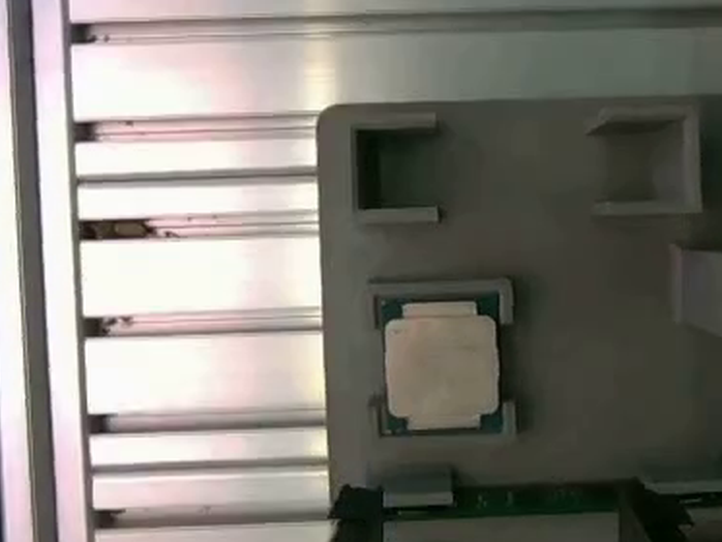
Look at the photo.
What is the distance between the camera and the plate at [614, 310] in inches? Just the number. 11.8
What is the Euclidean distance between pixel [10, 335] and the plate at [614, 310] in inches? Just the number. 9.6
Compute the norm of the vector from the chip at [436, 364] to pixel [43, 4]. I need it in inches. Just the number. 8.4
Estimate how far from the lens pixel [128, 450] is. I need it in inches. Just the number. 13.1
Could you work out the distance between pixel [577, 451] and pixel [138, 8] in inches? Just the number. 9.9
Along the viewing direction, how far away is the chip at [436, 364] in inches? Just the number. 11.6
